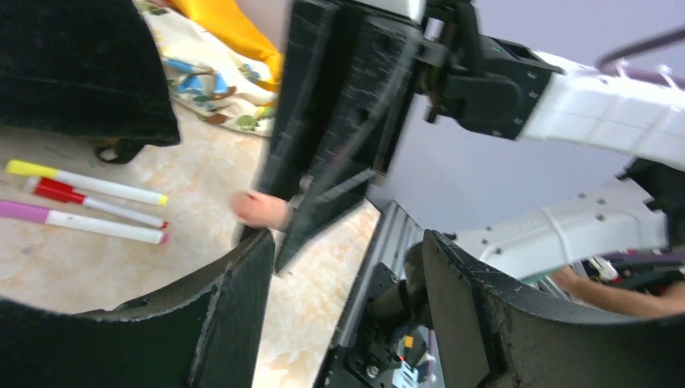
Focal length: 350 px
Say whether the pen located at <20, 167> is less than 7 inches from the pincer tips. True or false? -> false
